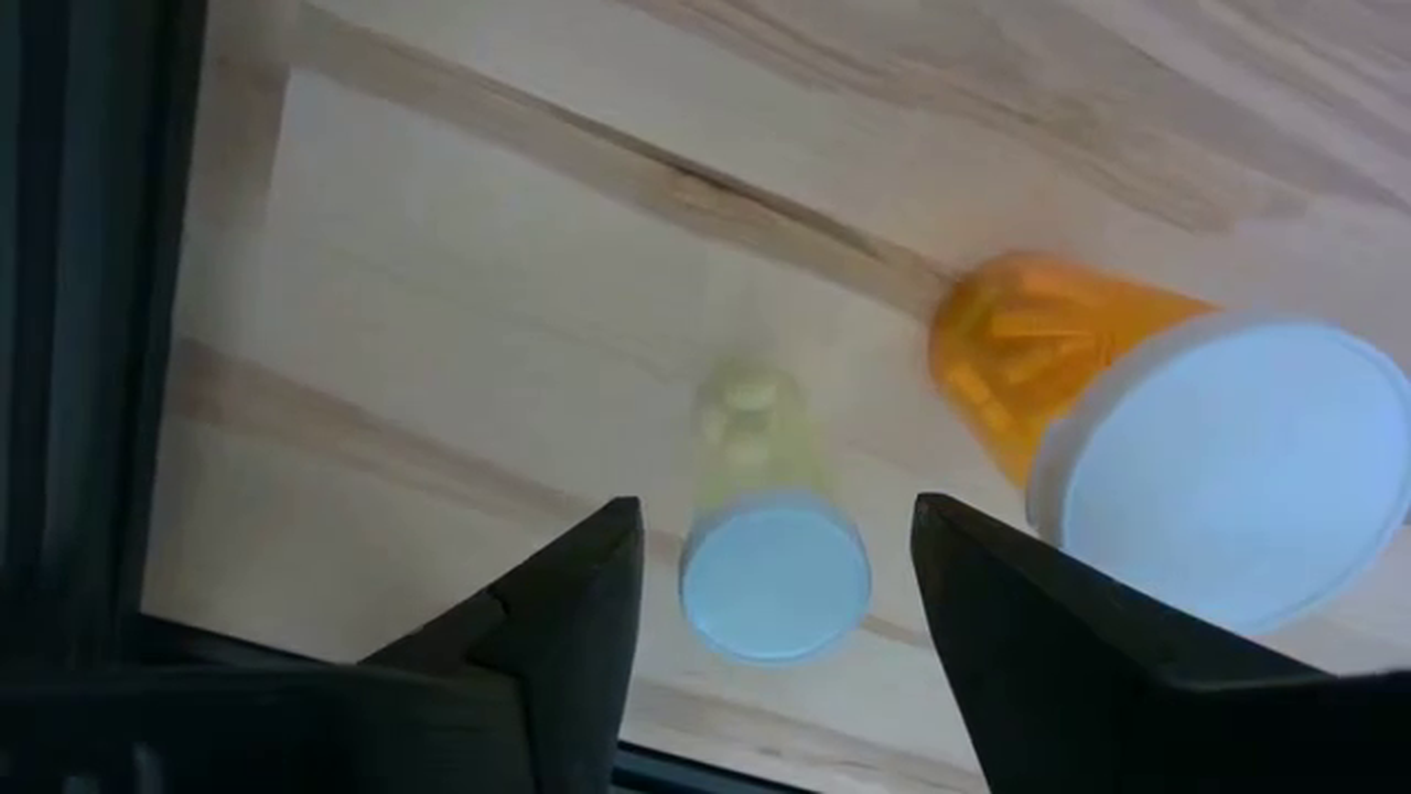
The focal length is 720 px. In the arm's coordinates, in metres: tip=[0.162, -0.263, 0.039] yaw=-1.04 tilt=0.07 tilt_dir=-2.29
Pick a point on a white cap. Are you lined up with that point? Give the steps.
White cap: pixel (777, 576)
Going straight down, the gripper lands at: (778, 529)
Gap right in the picture ≈ -0.002 m
Gap up in the picture ≈ 0.004 m
Picture right, in the arm's axes = (cos(yaw), sin(yaw)) = (cos(-1.04), sin(-1.04)) = (0.506, -0.862)
Picture up, in the arm's axes = (-sin(yaw), cos(yaw)) = (0.862, 0.506)
Move = gap right × picture right + gap up × picture up = -0.002 × (0.506, -0.862) + 0.004 × (0.862, 0.506) = (0.002, 0.004) m
Target = tip + move = (0.162, -0.263) + (0.002, 0.004) = (0.164, -0.259) m
Distance to move = √(0.002² + 0.004²) = 0.004 m
Lined up (within 0.02 m)? 0.004 < 0.02, so yes
